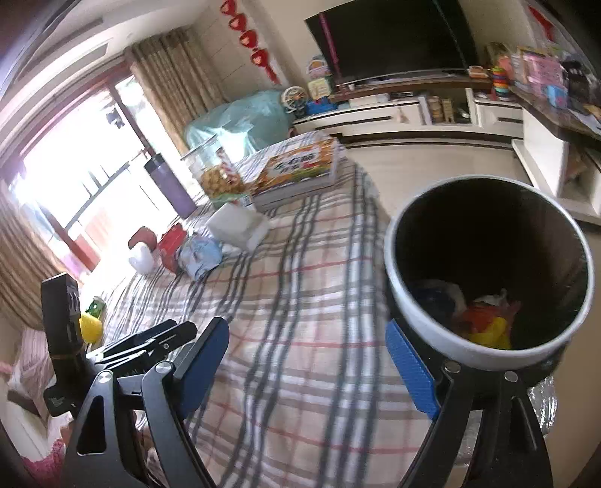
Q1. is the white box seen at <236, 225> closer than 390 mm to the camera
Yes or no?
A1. Yes.

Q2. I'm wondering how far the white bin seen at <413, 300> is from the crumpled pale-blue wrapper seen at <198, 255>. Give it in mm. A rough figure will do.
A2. 273 mm.

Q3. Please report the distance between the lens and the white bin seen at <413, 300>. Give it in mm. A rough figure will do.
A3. 138 mm.

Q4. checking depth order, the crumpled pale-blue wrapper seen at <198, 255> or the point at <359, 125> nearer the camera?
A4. The crumpled pale-blue wrapper seen at <198, 255>.

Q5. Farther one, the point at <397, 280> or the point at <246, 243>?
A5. The point at <246, 243>.

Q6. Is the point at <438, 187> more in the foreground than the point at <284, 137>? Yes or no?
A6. Yes.

